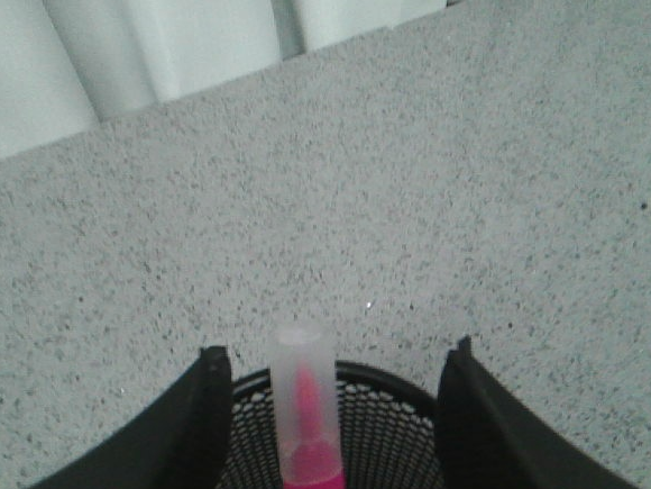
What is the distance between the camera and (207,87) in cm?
37.8

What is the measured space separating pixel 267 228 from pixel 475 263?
0.112m

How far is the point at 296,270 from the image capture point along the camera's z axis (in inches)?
11.15

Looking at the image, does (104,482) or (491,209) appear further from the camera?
(491,209)

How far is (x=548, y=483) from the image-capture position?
0.069 metres

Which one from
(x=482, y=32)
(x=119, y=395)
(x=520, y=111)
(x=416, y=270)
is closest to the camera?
(x=119, y=395)

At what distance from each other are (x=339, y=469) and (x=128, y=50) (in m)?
0.299

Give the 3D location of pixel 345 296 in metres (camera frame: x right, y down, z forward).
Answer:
(0.010, 0.025, 0.274)

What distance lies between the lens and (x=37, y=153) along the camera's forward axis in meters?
0.335

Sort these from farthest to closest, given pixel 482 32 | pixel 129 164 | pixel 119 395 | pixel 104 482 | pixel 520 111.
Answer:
pixel 482 32 > pixel 520 111 > pixel 129 164 > pixel 119 395 > pixel 104 482

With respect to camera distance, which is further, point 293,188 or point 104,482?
point 293,188

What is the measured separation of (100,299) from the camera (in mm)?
272

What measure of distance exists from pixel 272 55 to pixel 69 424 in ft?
0.893

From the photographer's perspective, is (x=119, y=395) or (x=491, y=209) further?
(x=491, y=209)

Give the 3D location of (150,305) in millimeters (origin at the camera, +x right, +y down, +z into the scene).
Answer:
(-84, 29, 270)

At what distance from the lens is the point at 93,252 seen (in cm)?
29.0

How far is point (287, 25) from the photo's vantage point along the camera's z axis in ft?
1.322

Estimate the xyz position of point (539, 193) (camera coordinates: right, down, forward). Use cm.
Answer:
(12.4, -2.9, 31.7)

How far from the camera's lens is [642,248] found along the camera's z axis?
0.293m

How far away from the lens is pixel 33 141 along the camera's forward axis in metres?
0.334

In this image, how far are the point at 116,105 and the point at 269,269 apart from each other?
171 mm

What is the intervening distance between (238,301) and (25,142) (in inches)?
6.75

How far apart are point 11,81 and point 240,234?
146mm
